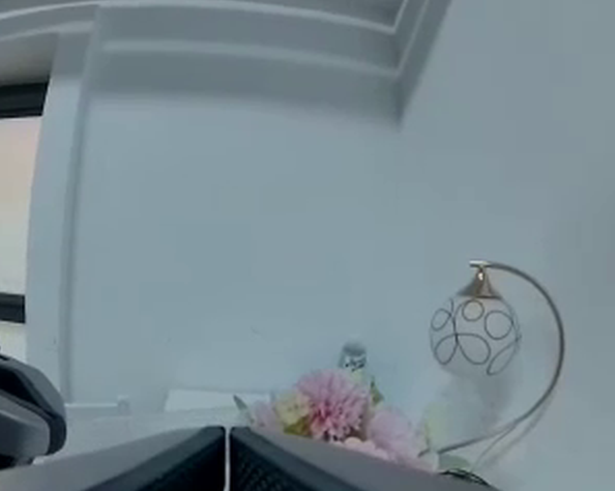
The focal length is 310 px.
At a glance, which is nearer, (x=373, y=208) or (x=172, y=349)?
(x=172, y=349)

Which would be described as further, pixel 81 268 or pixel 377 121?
pixel 377 121

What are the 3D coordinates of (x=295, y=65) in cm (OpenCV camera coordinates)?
(-1.8, -55.1, 91.5)

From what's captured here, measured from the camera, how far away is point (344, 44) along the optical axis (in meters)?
0.968

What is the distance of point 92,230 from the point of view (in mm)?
720

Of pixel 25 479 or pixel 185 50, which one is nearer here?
pixel 25 479

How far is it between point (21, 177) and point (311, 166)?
1.097 meters

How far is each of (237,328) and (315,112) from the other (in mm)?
665

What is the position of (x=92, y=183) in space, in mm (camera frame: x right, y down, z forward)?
(-581, -188, 726)

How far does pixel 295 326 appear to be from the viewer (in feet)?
2.848

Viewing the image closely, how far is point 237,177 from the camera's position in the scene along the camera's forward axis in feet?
2.769

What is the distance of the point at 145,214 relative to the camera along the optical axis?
767 mm

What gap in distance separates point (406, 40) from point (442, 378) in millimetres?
959

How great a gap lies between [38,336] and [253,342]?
2.027 feet

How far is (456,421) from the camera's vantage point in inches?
23.48

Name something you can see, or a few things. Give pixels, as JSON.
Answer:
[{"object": "flowers", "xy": [340, 409]}]

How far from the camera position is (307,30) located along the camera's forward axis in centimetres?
93.6

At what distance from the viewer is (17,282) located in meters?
0.865
